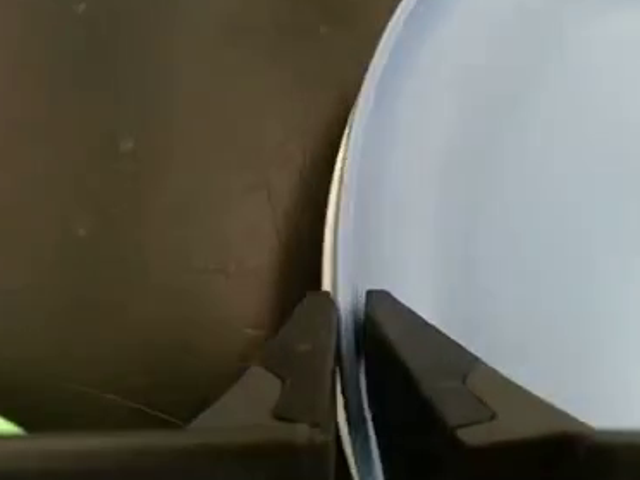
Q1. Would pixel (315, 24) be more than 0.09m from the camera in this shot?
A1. yes

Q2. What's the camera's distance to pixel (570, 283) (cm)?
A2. Somewhere near 13.8cm.

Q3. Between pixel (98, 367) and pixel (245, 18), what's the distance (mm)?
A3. Roughly 101mm in a straight line.

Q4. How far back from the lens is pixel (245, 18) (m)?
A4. The depth is 0.156m.

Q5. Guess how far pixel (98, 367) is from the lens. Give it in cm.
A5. About 12.7cm.

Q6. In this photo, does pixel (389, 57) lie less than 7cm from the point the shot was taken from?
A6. no

